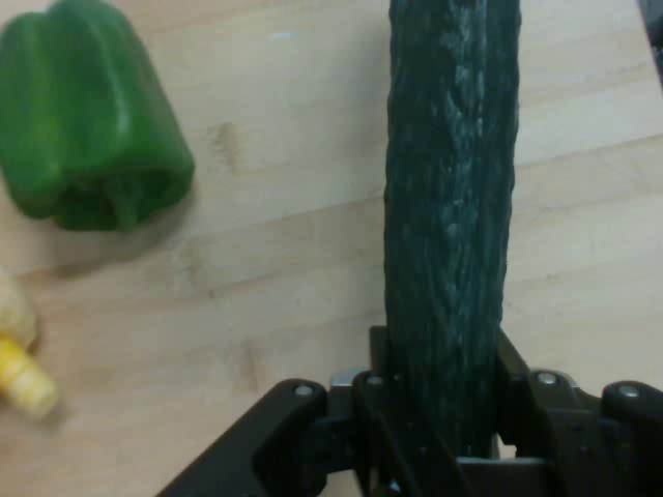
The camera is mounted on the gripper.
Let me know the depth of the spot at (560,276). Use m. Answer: 0.273 m
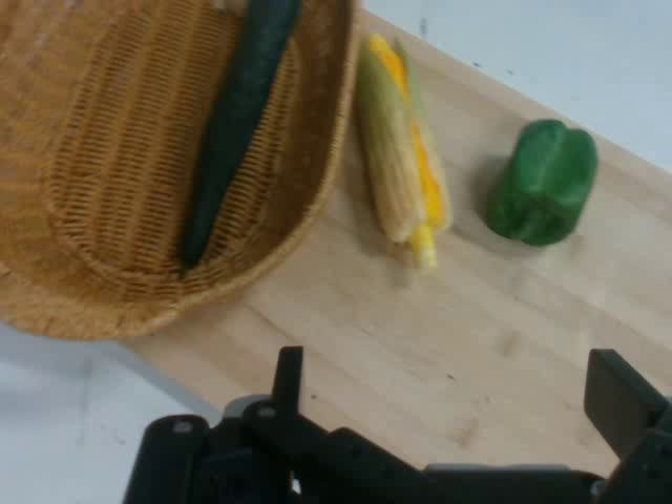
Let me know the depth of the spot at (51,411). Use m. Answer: 0.425 m
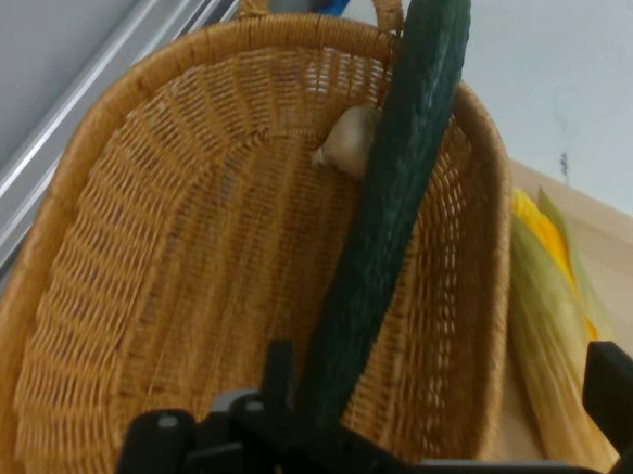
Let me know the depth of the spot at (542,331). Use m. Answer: 0.371 m
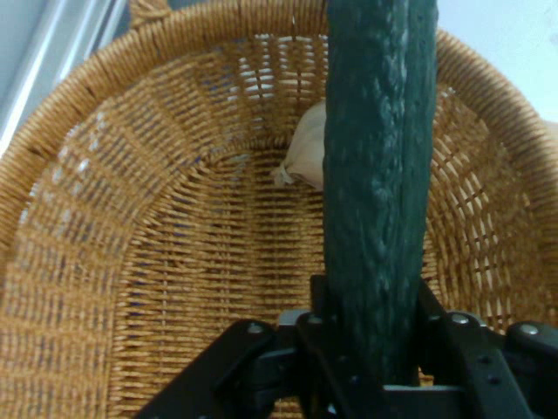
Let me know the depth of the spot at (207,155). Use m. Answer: 0.313 m
